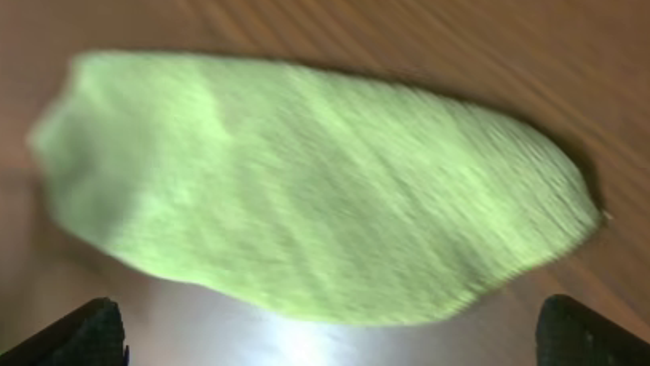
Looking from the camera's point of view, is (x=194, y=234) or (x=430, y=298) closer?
(x=430, y=298)

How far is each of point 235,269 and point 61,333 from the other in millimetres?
225

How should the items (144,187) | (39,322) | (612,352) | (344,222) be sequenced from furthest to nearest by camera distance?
(39,322) > (144,187) > (344,222) > (612,352)

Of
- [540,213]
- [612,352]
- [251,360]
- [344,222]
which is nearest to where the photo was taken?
[612,352]

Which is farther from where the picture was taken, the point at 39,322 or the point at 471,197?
the point at 39,322

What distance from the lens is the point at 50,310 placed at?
0.398 meters

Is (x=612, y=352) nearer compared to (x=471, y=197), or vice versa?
(x=612, y=352)

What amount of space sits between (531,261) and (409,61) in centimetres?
12.0

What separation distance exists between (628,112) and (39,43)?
43.5 centimetres

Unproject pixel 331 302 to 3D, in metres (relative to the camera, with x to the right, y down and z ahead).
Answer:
(0.004, 0.064, 0.283)

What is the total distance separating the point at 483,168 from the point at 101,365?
8.16 inches

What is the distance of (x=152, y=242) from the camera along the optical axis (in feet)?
1.077

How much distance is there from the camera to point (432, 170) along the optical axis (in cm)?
26.9

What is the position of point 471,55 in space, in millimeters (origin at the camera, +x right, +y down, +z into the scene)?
(77, -67, 266)

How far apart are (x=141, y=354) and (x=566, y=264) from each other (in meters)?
0.271

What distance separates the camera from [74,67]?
40.6 centimetres

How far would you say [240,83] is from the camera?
323 mm

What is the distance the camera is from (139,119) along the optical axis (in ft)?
1.197

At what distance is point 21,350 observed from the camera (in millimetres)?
73

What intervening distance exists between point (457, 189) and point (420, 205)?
20 millimetres

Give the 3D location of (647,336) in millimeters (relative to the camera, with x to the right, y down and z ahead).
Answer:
(139, 65, 226)

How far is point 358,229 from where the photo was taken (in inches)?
10.84

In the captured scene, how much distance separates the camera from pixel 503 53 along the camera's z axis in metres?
0.259
